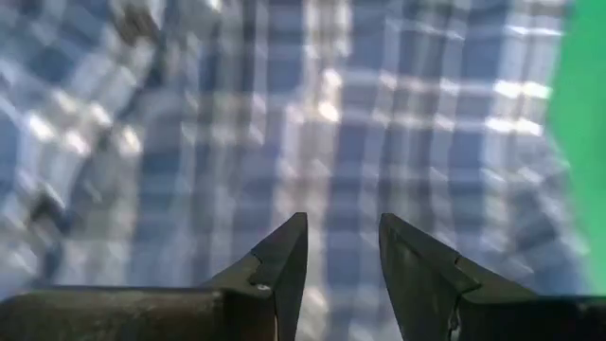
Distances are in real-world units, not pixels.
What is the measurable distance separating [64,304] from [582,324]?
5.9cm

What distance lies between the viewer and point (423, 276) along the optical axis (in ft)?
0.23

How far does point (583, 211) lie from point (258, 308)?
0.24m

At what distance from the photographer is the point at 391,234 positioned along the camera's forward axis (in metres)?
0.09

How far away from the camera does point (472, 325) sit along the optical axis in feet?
0.17

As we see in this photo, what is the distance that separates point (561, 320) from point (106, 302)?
0.05m

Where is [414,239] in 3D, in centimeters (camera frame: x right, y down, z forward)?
(2.9, 1.8, 8.2)

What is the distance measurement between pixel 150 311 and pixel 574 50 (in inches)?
11.97

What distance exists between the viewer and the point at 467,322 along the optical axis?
5.3 cm

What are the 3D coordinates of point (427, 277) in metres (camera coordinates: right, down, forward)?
(0.027, 0.023, 0.067)

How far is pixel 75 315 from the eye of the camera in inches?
1.42

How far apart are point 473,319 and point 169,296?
0.05 m

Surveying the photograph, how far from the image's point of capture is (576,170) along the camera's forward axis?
20.5 centimetres

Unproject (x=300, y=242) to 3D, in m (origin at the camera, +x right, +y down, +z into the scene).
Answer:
(-0.001, 0.019, 0.084)

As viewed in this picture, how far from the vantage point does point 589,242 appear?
0.19 meters

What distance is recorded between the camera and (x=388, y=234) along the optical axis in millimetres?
90

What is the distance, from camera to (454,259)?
70 millimetres
